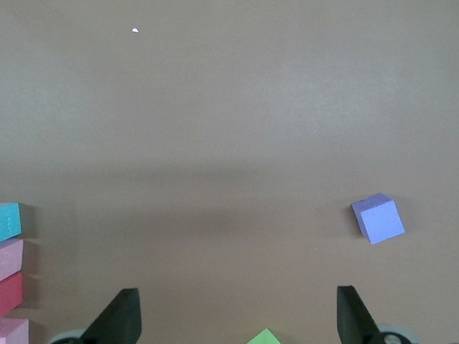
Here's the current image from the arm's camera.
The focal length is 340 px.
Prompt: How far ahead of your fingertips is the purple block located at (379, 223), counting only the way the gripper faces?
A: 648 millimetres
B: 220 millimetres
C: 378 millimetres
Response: C

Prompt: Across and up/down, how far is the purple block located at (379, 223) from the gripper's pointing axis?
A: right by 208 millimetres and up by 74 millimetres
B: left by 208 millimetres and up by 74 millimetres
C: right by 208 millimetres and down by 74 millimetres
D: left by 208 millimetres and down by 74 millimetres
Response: C

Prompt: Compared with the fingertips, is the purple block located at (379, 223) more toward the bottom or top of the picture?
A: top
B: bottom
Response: A

